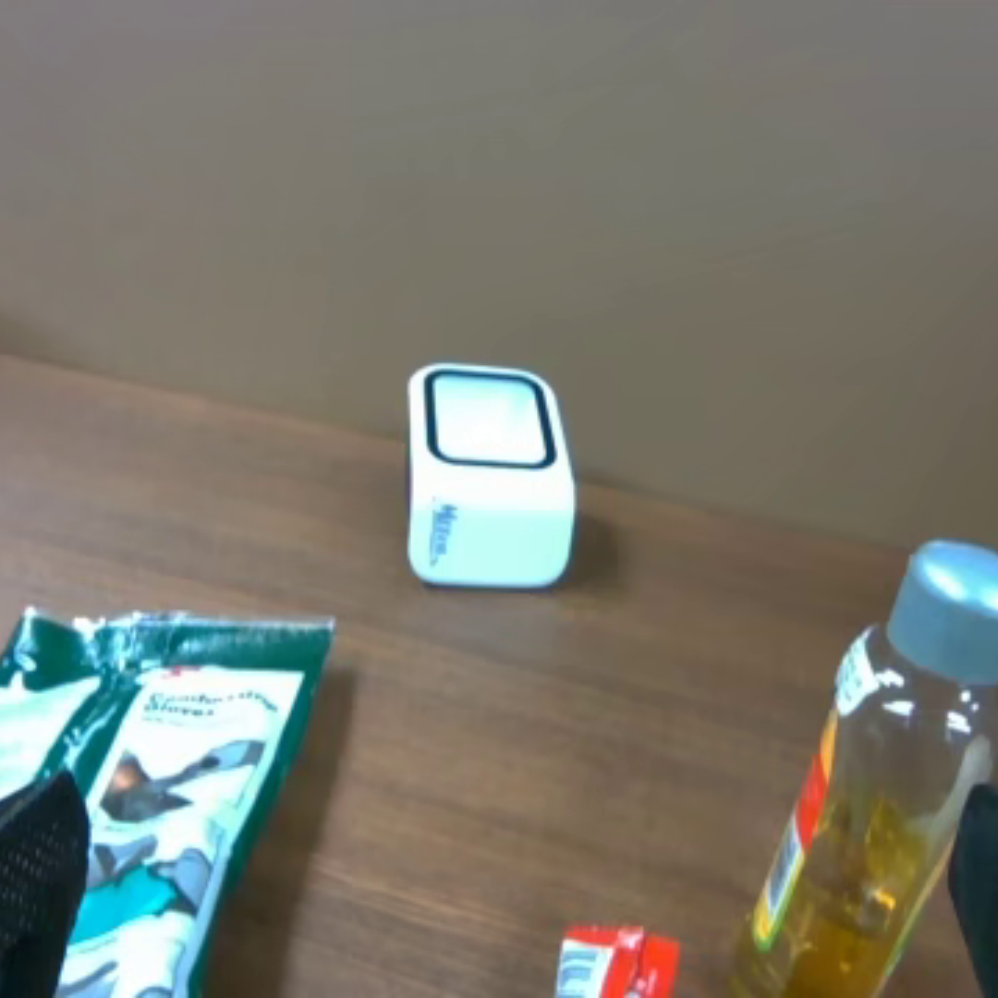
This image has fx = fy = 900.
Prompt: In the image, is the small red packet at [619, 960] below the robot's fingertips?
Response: Yes.

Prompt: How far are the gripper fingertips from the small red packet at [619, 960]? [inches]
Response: Approximately 7 inches.

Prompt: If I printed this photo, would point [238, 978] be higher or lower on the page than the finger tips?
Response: Lower.

